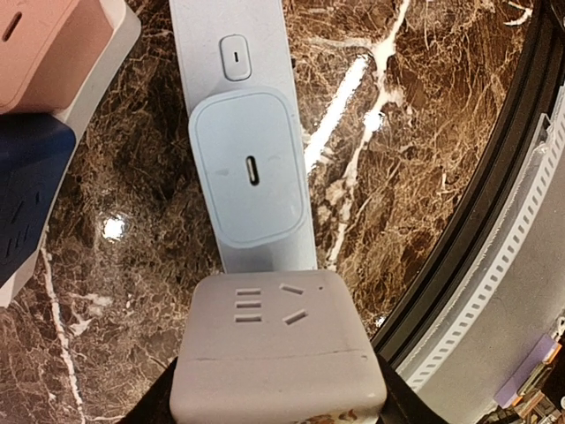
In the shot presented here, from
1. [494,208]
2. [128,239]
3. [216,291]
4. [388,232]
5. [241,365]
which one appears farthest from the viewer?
[494,208]

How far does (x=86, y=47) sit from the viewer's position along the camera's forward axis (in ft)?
0.24

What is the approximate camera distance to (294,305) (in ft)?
0.30

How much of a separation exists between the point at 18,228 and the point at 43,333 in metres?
0.13

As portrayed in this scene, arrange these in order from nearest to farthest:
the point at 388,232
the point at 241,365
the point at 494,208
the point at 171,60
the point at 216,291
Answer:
the point at 241,365
the point at 216,291
the point at 171,60
the point at 388,232
the point at 494,208

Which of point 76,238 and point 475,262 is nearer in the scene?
point 76,238

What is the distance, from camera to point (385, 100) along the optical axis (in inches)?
6.05

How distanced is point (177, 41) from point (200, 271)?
11.6 cm

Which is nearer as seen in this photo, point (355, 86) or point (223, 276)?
point (223, 276)

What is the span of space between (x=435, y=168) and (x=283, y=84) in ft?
0.40

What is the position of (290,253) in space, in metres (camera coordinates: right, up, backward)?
(0.007, -0.018, -0.134)

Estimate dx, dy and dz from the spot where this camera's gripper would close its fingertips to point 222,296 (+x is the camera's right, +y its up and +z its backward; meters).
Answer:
(-0.019, 0.027, -0.002)

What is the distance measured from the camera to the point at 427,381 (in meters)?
0.27

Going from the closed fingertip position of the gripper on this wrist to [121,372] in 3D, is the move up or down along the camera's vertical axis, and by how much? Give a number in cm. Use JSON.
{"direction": "down", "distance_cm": 5.7}

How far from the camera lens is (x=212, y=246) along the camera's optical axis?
15.8 centimetres

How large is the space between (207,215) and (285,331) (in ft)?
0.29

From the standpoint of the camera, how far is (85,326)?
155 millimetres

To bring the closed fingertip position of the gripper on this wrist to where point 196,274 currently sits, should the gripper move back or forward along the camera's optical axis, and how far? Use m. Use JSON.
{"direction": "forward", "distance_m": 0.069}

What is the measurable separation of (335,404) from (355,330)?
24 mm

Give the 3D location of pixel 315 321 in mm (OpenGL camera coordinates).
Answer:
(12, -31, -83)

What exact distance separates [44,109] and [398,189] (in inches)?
7.15

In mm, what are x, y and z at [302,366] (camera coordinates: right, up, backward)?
(7, -38, -68)

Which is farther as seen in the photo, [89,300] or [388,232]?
[388,232]

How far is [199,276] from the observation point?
0.533 feet

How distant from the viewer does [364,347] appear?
0.241 ft

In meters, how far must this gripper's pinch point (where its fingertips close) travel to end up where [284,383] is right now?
0.03

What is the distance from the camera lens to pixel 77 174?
12.8 centimetres
